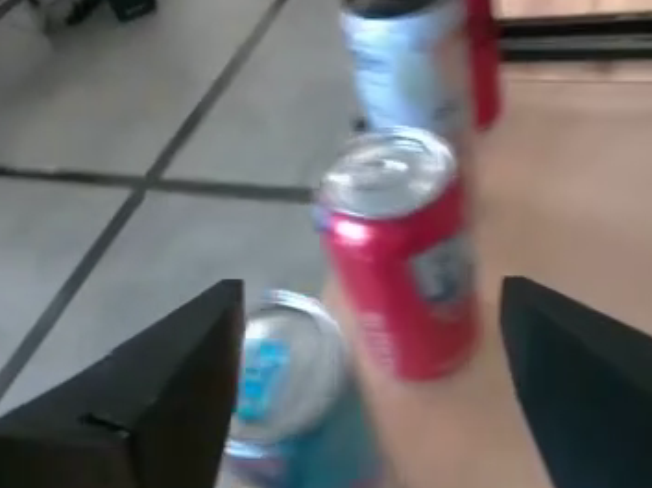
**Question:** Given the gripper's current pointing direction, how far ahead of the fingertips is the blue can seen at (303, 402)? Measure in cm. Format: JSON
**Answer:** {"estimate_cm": 4.1}

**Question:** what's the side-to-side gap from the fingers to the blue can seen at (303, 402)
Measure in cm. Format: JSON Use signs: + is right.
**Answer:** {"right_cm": -1.6}

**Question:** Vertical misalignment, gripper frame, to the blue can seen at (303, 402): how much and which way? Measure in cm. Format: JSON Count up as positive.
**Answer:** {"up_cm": -5.3}

